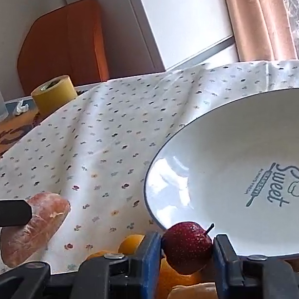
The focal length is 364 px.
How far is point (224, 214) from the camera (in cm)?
27.2
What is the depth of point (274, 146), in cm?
32.0
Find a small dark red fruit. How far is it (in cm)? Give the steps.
Position in the image: (185, 246)
Endpoints: (176, 223), (199, 270)
Size in the image = √((199 − 176)² + (270 − 223)²) = 52 px
Physical size ≈ 1.9 cm
Depth = focal length × physical size / size in the image = 364 × 1.9 / 52 = 13.3 cm
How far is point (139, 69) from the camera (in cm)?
118.9
